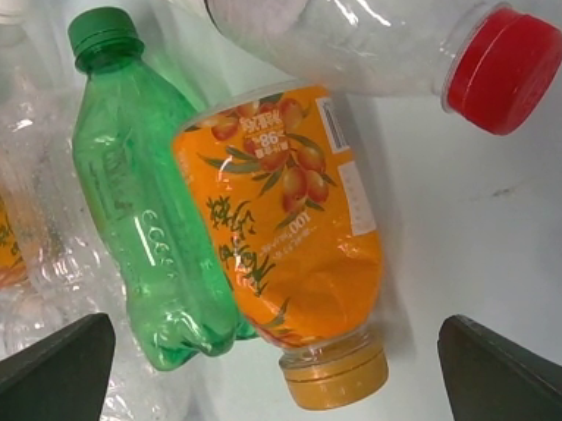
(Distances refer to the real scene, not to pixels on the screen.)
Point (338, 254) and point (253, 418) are 5 in apart.
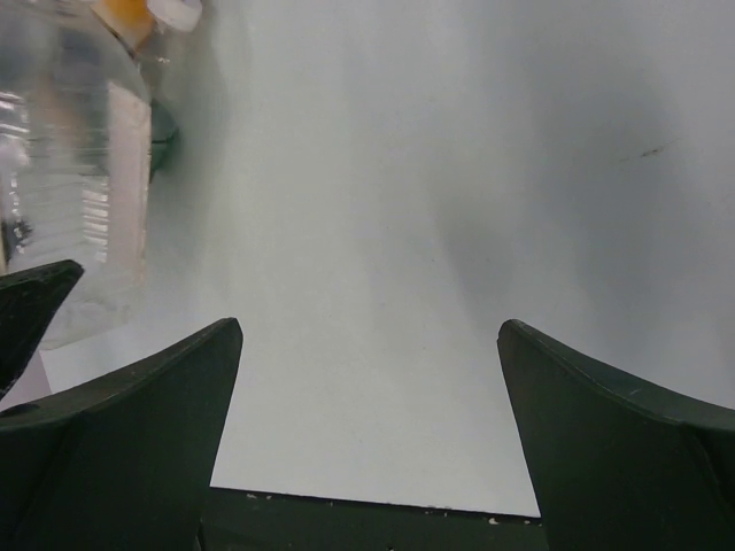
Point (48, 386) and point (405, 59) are 30 in apart.
